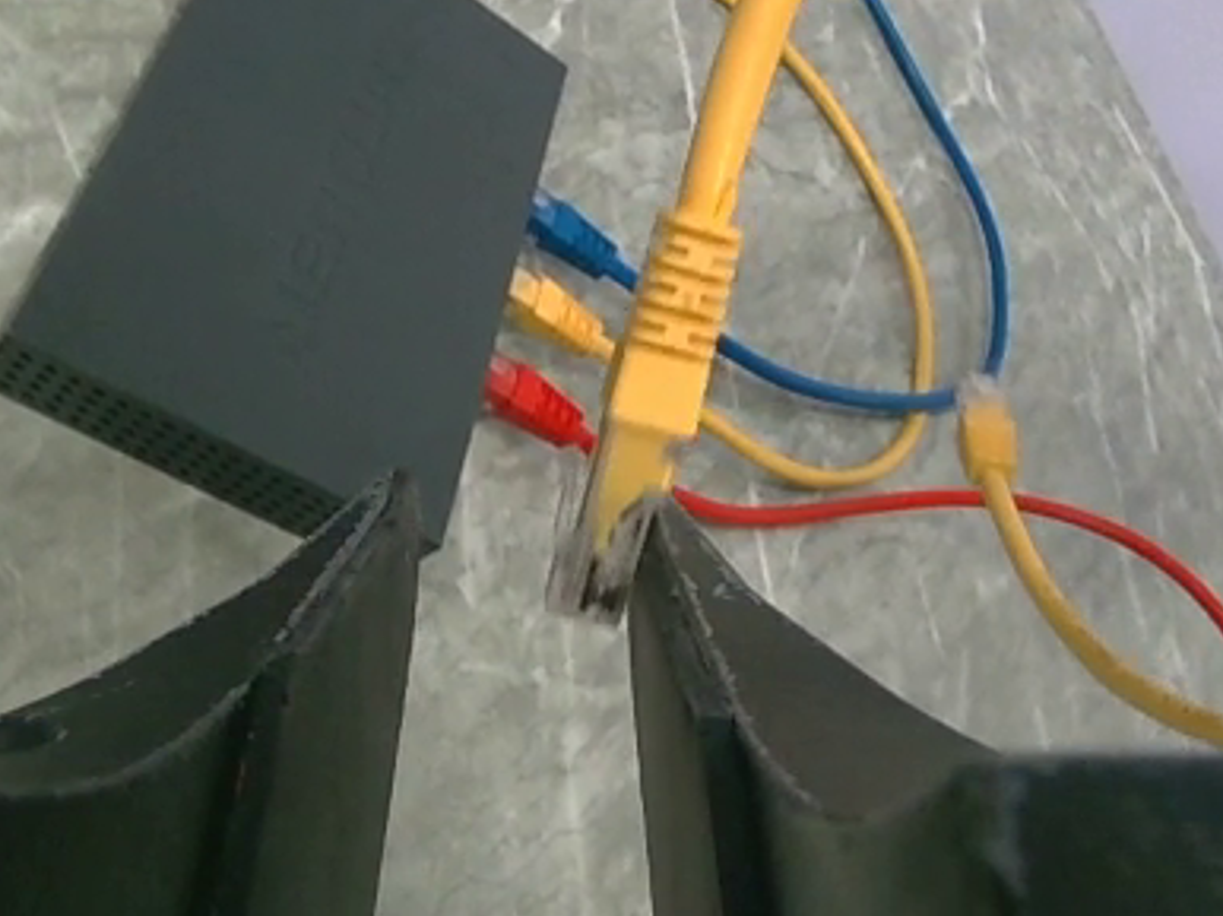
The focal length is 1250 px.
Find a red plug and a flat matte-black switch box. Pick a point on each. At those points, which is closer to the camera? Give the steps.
Red plug: pixel (537, 407), depth ≈ 31.6 cm
Flat matte-black switch box: pixel (296, 217), depth ≈ 28.0 cm
Compare the depths: 28.0 < 31.6
Closer: flat matte-black switch box
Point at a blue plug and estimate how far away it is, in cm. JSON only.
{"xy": [571, 226], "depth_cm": 34.8}
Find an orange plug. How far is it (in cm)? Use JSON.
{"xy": [562, 318], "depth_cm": 33.2}
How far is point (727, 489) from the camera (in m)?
0.373
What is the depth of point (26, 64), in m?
0.281
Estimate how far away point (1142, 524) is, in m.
0.527
